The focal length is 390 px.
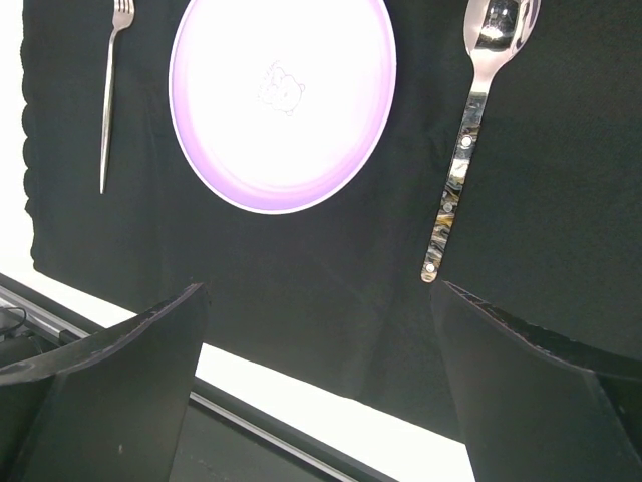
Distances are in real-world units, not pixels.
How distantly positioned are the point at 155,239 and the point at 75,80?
0.210 m

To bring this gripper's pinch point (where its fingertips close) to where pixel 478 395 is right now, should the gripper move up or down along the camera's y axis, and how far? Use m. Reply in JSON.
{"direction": "down", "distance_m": 0.023}

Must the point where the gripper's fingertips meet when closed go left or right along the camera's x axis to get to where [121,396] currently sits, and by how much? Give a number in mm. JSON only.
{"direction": "left", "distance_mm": 43}

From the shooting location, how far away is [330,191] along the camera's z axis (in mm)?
311

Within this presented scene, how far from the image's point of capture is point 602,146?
247 mm

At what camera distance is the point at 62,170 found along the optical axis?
0.477 m

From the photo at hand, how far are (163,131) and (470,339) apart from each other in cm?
38.1

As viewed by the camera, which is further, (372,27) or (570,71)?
(372,27)

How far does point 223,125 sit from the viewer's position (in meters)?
0.354

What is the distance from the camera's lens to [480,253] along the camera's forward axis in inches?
11.33

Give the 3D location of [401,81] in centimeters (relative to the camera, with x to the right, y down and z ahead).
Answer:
(6.0, -12.4, 29.4)

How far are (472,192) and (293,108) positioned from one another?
16.1 centimetres

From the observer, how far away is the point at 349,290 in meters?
0.336

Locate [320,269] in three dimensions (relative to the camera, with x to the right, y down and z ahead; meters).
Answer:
(-0.002, 0.021, 0.345)

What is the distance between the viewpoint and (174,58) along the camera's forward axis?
1.134 ft

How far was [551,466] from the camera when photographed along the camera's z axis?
75 millimetres

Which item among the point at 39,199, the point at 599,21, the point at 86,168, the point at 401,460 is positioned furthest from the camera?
the point at 39,199

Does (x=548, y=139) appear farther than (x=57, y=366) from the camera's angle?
Yes

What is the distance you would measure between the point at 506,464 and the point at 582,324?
8.66 inches

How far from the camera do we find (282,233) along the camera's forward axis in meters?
0.357

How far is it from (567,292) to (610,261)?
33 millimetres

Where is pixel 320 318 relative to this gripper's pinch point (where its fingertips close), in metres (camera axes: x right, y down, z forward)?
(0.000, 0.048, 0.202)

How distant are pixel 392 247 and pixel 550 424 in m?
0.244

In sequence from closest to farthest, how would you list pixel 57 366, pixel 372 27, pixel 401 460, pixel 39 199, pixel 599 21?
1. pixel 57 366
2. pixel 599 21
3. pixel 372 27
4. pixel 401 460
5. pixel 39 199

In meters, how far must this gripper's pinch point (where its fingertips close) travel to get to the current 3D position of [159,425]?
0.069

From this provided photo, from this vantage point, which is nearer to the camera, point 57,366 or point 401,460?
point 57,366

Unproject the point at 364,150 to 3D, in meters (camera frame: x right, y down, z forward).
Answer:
(0.032, -0.073, 0.297)
